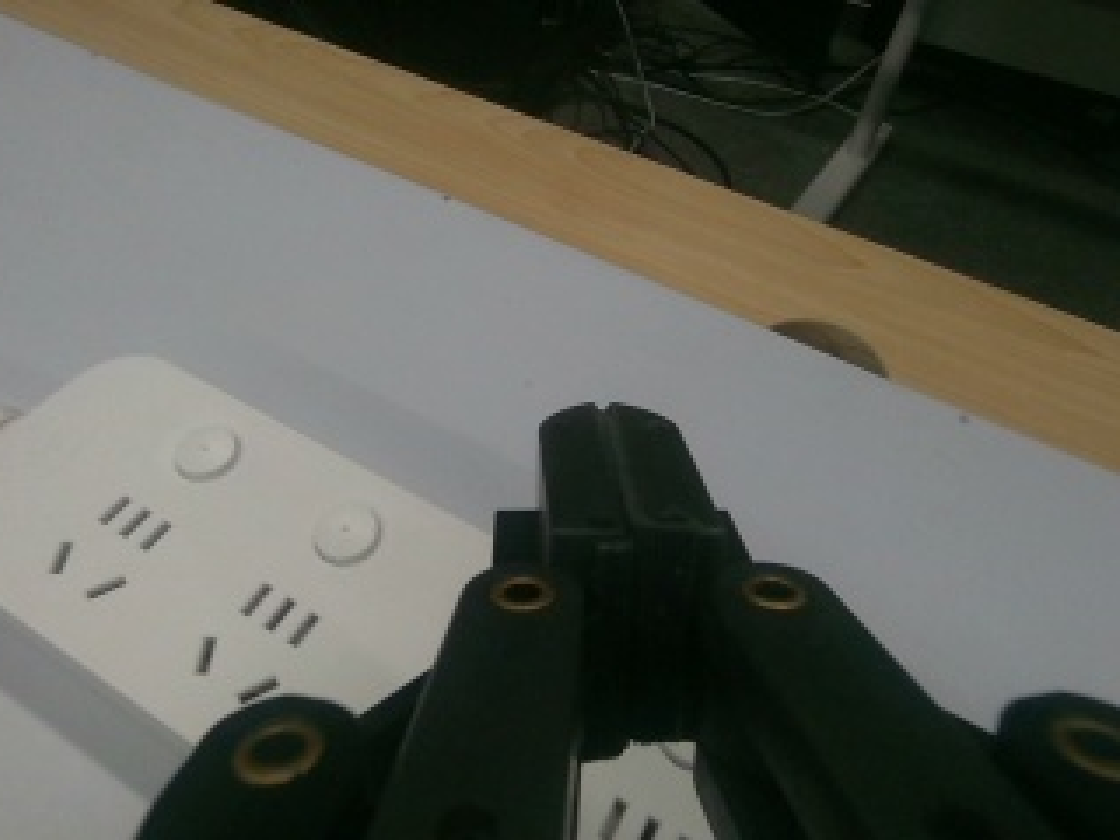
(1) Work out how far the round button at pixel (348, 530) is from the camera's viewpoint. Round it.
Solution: About 0.17 meters.
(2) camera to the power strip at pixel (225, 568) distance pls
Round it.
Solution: About 0.16 meters.
